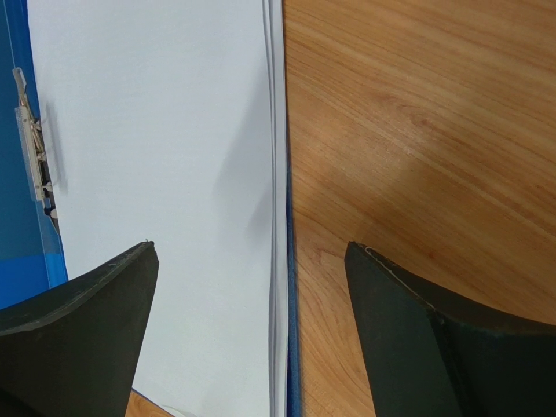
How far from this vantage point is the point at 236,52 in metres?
0.17

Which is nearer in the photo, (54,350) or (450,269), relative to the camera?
(54,350)

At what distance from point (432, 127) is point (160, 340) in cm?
21.3

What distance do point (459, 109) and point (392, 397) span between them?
92 millimetres

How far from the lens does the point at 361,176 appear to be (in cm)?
15.0

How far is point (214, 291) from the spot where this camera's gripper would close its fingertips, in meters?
0.07

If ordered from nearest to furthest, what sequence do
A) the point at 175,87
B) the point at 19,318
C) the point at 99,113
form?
the point at 19,318
the point at 175,87
the point at 99,113

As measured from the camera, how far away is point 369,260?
0.396 feet

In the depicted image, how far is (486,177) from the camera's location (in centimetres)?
12.6

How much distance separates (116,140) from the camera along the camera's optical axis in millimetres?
235

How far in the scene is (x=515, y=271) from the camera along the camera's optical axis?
0.13 metres

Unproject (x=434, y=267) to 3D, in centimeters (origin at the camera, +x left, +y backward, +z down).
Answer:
(-5.7, -14.1, 2.1)

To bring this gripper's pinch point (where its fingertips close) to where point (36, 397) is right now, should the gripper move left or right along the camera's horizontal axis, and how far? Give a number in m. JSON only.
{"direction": "left", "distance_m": 0.033}

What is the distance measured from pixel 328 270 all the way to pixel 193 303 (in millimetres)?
96

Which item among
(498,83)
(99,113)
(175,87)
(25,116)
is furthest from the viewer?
(25,116)

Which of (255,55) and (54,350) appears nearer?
(54,350)

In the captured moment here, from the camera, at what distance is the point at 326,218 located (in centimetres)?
16.2

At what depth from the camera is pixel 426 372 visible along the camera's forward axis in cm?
8.2

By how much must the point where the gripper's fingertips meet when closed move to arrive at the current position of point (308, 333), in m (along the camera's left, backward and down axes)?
(-0.026, -0.030, 0.043)

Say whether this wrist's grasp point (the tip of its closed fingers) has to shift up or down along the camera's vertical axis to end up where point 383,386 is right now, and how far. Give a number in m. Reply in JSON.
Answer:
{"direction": "down", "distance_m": 0.034}

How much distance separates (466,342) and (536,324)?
1.9 cm

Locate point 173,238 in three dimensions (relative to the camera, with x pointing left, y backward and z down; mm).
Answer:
(63, -221, 18)

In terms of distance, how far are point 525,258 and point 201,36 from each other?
0.537 feet

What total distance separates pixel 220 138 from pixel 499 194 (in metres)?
0.12

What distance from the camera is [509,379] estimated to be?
58mm

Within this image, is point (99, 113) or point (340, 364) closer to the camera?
point (340, 364)

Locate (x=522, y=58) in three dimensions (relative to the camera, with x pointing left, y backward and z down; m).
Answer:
(-0.072, -0.115, -0.045)
